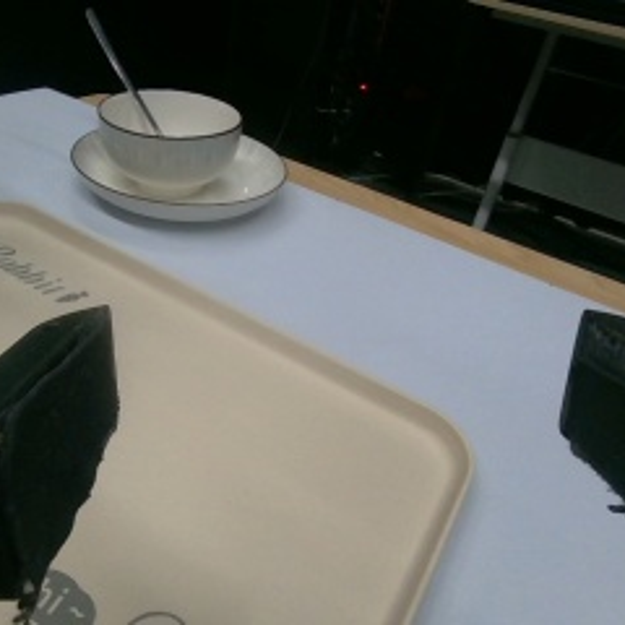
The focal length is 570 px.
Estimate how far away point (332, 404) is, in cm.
31.2
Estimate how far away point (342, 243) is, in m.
0.467
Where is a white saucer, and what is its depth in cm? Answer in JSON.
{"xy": [240, 191], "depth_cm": 48.1}
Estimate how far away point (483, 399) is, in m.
0.337
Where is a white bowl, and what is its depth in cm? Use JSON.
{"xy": [175, 162], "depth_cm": 42.5}
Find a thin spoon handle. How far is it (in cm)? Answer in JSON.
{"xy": [139, 100], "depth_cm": 48.0}
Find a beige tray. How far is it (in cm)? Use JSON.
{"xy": [269, 511], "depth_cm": 25.3}
